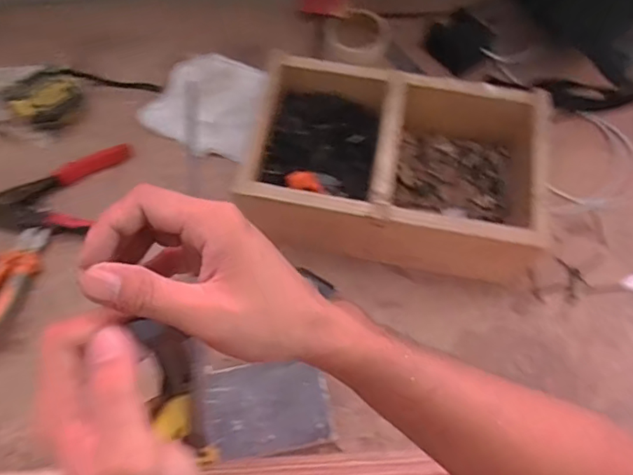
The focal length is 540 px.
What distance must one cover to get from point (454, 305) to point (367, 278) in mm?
110

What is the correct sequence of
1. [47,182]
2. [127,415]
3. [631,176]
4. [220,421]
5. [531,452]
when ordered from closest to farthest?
[127,415], [531,452], [220,421], [47,182], [631,176]

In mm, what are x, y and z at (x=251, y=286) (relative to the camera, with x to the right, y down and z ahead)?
(-33, 25, 269)

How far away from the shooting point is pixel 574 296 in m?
0.670

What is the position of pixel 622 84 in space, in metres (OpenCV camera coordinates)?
(0.391, -0.196, 0.706)

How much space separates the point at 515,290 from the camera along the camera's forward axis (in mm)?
669

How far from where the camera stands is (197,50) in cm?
79.8

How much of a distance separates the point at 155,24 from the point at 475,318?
0.623 m

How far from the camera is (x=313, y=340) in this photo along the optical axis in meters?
0.286

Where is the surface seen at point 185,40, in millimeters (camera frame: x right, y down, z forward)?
(-198, -296, 800)

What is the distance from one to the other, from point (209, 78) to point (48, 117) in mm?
224

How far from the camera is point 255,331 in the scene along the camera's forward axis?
10.59 inches

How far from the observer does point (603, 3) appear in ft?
2.504

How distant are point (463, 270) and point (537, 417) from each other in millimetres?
373

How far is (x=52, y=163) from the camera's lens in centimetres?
73.5

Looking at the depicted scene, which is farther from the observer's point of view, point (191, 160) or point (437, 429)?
point (191, 160)

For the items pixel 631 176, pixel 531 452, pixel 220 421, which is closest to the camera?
pixel 531 452

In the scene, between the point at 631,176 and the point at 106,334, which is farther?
the point at 631,176

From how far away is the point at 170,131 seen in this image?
0.740 meters

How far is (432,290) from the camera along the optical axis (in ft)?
2.210

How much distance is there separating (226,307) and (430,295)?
449mm

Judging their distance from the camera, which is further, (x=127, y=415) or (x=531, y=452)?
(x=531, y=452)

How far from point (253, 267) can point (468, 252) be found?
0.474 meters
